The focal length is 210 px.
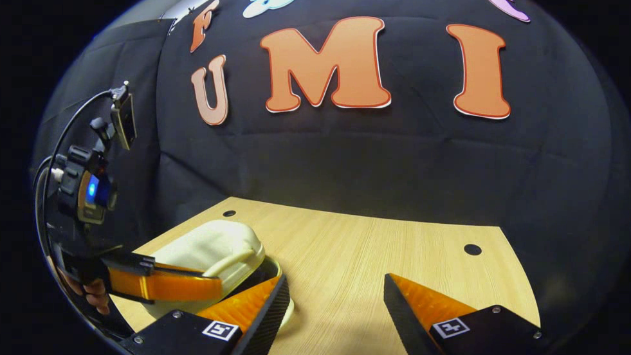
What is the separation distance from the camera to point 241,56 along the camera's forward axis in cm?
55.6

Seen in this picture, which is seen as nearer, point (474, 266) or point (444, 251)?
point (474, 266)

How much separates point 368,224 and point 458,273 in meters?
0.31

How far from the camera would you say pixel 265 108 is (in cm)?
60.3

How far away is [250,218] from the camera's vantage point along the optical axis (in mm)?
680

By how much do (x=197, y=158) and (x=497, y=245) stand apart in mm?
1208

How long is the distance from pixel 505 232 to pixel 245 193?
3.245ft

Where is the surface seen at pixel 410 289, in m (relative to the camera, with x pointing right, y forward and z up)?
(0.061, 0.105, -0.082)

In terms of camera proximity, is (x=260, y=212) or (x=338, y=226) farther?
(x=260, y=212)

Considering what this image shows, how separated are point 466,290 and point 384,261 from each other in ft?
0.71

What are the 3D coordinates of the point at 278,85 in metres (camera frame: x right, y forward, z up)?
(-0.112, 0.550, 0.307)

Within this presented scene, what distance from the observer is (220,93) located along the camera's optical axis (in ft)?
2.13

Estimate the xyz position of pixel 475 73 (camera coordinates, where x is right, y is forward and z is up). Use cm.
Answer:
(37.6, 32.5, 30.1)

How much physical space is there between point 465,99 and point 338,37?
0.37m

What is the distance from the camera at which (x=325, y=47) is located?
0.45 meters

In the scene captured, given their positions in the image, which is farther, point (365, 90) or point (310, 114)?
point (310, 114)

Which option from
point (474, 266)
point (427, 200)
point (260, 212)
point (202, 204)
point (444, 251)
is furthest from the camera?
point (202, 204)

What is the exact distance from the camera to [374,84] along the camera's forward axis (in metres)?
0.45

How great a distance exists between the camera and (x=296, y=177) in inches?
26.41

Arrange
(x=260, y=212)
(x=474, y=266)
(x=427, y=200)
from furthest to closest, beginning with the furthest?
1. (x=260, y=212)
2. (x=427, y=200)
3. (x=474, y=266)

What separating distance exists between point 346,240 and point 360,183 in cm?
19.1

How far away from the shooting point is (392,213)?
1.940 feet

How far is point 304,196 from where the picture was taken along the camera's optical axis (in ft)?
2.27
